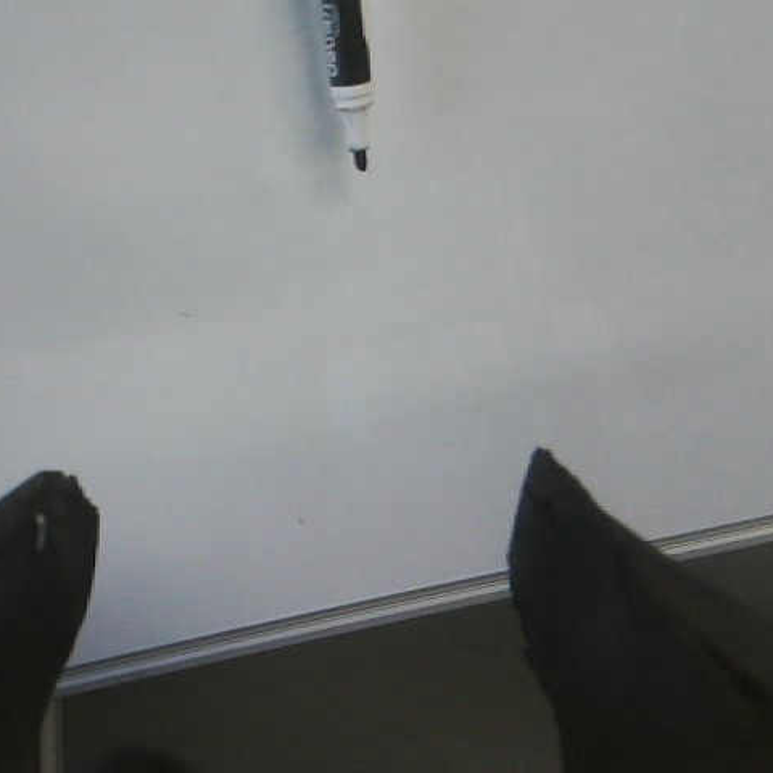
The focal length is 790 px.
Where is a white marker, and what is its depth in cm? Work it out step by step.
Pixel: (342, 92)
Opposite edges: (330, 87), (371, 81)
Span in pixels = √((371 - 330)² + (87 - 81)²) = 41 px
True span ≈ 1.4 cm
Distance from the camera = focal length · true span / span in pixels = 790 · 1.4 / 41 = 27.0 cm
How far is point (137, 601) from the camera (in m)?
0.386
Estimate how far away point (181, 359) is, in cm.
32.5
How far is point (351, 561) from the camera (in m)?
0.394
